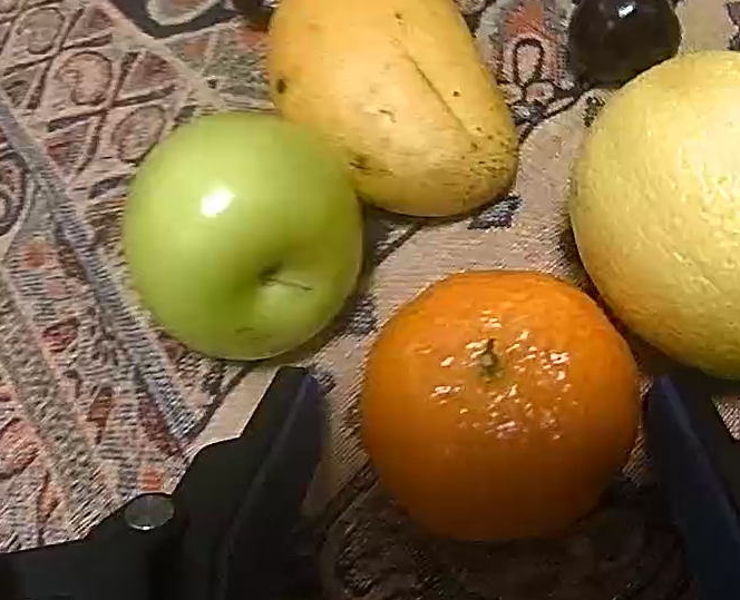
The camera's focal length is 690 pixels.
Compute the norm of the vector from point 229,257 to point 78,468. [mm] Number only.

66

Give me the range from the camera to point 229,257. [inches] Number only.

4.7

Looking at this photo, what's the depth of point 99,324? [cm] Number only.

15.6

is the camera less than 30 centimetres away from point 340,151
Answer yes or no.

Yes.

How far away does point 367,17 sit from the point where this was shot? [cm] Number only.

13.9

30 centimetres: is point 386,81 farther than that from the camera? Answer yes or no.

No.

